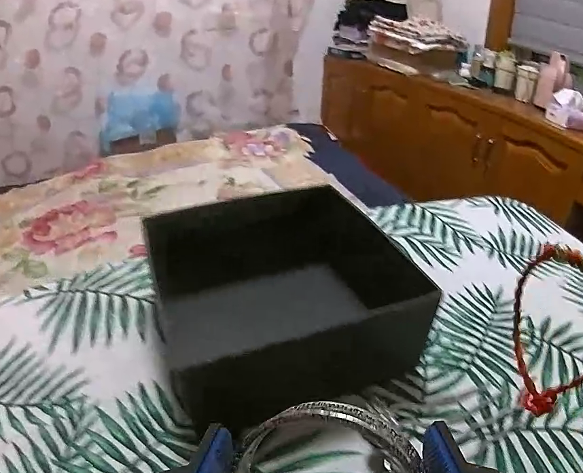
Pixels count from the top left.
What's the camera's distance to point (207, 5)? Measure in inches. Return JSON.
Answer:
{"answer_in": 70.1}
Let me know the depth of point (330, 218). Measure in inches. Return JSON.
Answer:
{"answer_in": 11.3}
Quick one: depth of point (307, 72)? Measure in inches. Return JSON.
Answer:
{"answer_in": 86.0}
Between point (137, 132) and point (330, 218), how far is it? Measure in inches. Return JSON.
Answer:
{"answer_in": 67.3}
Between point (137, 463) and point (542, 322), what's the distance? Measure in inches. Return JSON.
Answer:
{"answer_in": 10.8}
Could you check which is nearer to the camera, point (137, 463) or point (392, 371)? Return JSON.
Answer:
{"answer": "point (137, 463)"}
How far back from the lens is point (542, 322)? Measure in inches. Return JSON.
Answer:
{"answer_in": 10.1}
